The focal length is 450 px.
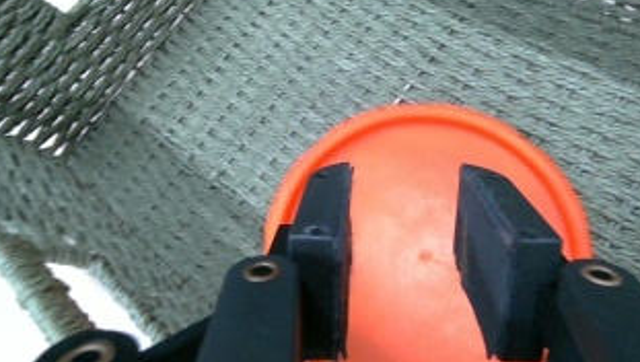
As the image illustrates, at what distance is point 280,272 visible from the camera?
0.07 m

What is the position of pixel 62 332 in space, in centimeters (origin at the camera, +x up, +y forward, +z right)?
(-4.7, 14.6, -7.9)

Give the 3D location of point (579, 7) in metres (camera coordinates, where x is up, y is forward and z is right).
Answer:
(0.095, 0.229, 0.142)

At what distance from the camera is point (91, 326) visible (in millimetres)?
156

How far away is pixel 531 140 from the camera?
221mm

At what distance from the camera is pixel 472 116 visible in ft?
0.70

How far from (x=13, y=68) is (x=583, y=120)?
1.061 ft

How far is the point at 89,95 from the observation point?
12.58 inches

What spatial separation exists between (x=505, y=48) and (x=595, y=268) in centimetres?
20.8

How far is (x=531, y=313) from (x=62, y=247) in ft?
0.64

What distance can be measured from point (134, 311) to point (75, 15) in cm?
19.6

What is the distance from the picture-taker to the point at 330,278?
0.07m

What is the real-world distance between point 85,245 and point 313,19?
191 millimetres

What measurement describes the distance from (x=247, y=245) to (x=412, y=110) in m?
0.12

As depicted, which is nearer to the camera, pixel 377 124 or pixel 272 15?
pixel 377 124

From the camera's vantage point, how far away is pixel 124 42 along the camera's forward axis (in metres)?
0.32

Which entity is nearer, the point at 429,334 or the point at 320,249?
the point at 320,249

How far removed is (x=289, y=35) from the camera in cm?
30.2

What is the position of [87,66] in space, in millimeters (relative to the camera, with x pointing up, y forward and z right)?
(76, 308, -154)

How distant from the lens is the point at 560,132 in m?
0.22

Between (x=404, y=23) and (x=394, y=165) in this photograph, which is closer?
(x=394, y=165)

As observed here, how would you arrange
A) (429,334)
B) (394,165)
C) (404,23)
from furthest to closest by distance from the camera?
(404,23)
(394,165)
(429,334)

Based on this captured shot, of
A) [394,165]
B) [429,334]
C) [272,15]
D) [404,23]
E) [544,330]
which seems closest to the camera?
[544,330]
